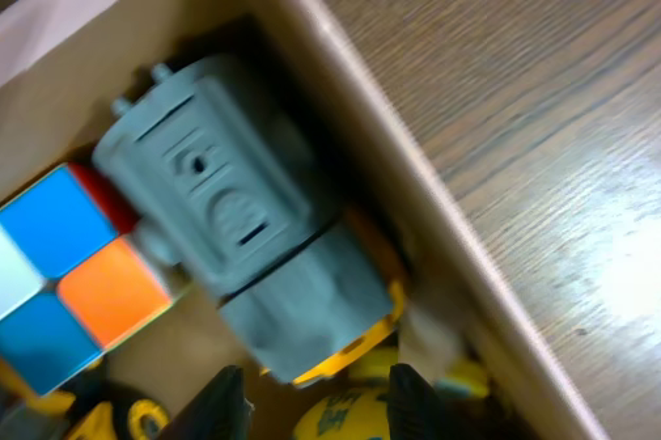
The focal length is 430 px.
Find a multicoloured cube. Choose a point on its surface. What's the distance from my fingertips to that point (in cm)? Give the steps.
Where the fingertips would meet: pixel (316, 386), depth: about 9.5 cm
Multicoloured cube: pixel (47, 279), depth: about 12.0 cm
Ahead = object depth - fingertip depth = 12.0 - 9.5 = 2.5 cm
Right of the fingertips: about -7.7 cm
Down from the fingertips: about -2.1 cm
Total distance = sqrt(ahead^2 + right^2 + down^2) = sqrt(2.5^2 + (-7.7)^2 + (-2.1)^2) = 8.4 cm
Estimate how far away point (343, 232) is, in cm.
10.6
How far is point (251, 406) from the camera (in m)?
0.179
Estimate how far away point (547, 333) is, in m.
0.186
